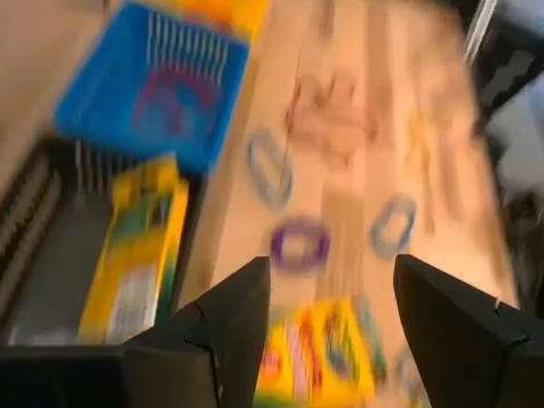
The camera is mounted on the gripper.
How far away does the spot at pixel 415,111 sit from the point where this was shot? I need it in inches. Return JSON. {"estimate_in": 18}
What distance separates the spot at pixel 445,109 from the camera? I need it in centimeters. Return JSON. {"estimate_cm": 49}
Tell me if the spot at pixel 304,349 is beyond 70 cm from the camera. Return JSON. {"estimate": false}
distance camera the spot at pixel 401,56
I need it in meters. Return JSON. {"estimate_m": 0.52}
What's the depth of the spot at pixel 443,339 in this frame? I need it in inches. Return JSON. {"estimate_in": 3}
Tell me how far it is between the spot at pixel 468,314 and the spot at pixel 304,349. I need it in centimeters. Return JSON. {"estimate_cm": 23}
